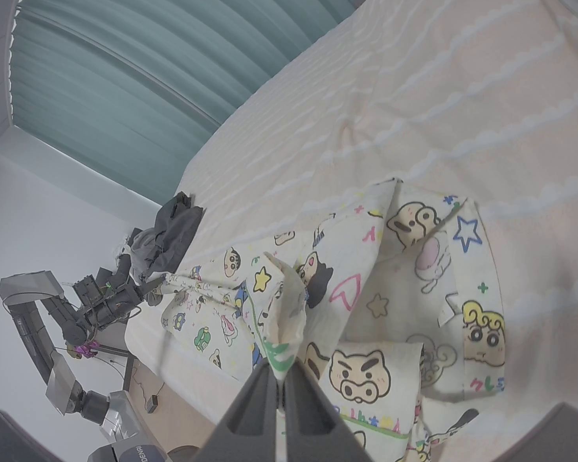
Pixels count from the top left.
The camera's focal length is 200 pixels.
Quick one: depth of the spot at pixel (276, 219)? 33.3 centimeters
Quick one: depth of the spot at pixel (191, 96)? 136.8 centimeters
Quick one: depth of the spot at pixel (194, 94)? 136.1 centimeters
